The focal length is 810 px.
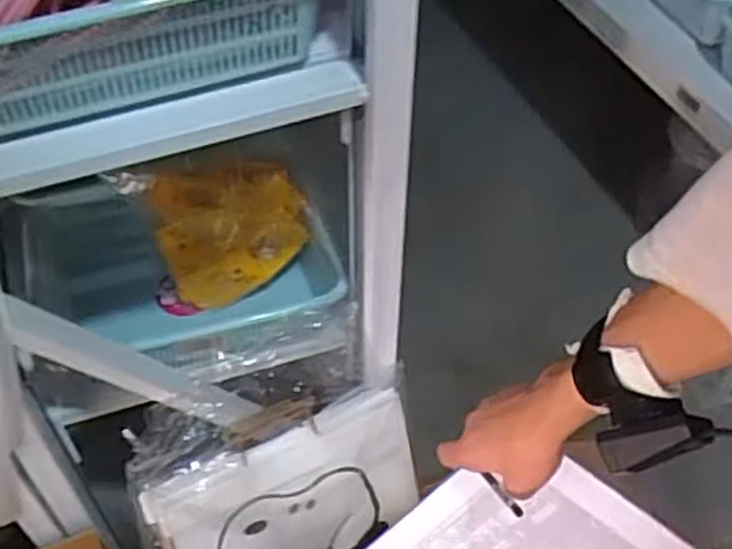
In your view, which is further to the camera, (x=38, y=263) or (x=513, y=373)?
(x=513, y=373)

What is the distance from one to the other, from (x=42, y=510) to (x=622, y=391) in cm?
76.6

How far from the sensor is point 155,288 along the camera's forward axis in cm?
117.5

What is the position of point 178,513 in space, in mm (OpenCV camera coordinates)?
(-226, 286, 940)

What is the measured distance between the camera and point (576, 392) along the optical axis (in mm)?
590

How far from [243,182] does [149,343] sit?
0.250 m

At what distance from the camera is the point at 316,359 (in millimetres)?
1039

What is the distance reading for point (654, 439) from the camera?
21.60 inches

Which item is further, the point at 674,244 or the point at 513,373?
the point at 513,373

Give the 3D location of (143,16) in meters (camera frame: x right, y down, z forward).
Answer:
(-0.177, -0.202, 0.647)

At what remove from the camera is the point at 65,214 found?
1020 millimetres

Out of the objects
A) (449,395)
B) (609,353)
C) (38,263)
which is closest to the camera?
(609,353)

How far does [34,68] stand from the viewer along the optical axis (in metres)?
0.658

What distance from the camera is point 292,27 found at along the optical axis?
73.3cm

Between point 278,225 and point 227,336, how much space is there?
0.598 ft

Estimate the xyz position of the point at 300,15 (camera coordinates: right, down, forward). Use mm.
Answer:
(-59, -222, 722)

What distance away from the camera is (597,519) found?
719 mm

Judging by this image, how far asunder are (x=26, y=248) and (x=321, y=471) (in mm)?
482

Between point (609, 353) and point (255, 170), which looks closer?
point (609, 353)

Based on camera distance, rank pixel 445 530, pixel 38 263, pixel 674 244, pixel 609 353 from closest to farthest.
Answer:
pixel 674 244, pixel 609 353, pixel 445 530, pixel 38 263

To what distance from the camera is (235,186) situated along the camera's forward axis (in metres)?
1.067

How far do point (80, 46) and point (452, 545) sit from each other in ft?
1.799

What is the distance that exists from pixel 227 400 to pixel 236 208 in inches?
9.98
